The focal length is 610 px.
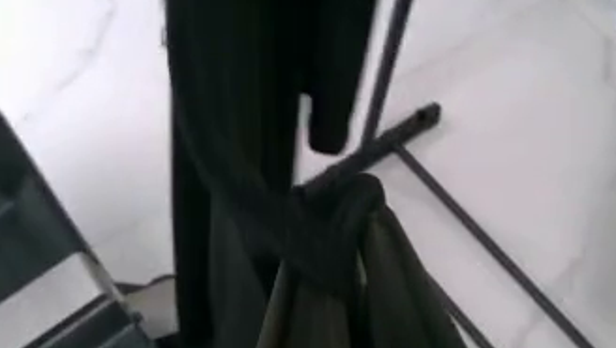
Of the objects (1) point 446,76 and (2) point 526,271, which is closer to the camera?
(2) point 526,271

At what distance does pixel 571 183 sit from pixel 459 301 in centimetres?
36.8

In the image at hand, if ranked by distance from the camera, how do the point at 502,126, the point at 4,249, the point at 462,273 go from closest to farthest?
1. the point at 4,249
2. the point at 462,273
3. the point at 502,126

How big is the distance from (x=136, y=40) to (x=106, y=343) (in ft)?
3.092

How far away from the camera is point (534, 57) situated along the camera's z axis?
1402mm

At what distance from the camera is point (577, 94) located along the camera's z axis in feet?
4.443

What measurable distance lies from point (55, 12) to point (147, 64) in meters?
0.263

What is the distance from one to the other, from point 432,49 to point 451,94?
0.127 meters

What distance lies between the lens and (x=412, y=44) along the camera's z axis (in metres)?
1.393

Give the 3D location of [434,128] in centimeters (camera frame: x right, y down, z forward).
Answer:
(26.1, -9.1, 128.3)

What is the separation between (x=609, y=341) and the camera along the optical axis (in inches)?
42.24

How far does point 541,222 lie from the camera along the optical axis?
1188 mm

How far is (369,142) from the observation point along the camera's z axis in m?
1.153

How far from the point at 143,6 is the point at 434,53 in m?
0.664

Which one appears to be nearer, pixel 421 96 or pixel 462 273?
pixel 462 273

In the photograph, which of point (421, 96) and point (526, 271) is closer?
point (526, 271)

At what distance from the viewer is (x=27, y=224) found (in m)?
0.578

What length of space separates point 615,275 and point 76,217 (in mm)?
1015

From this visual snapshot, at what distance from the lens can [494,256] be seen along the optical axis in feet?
3.732

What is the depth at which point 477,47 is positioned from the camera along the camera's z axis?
4.610ft

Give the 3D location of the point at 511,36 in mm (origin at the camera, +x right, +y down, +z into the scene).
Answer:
(462, -310, 1428)

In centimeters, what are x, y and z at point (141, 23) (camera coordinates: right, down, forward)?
(-37.2, -33.3, 137.4)

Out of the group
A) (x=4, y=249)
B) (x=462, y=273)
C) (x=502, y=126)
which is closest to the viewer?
(x=4, y=249)
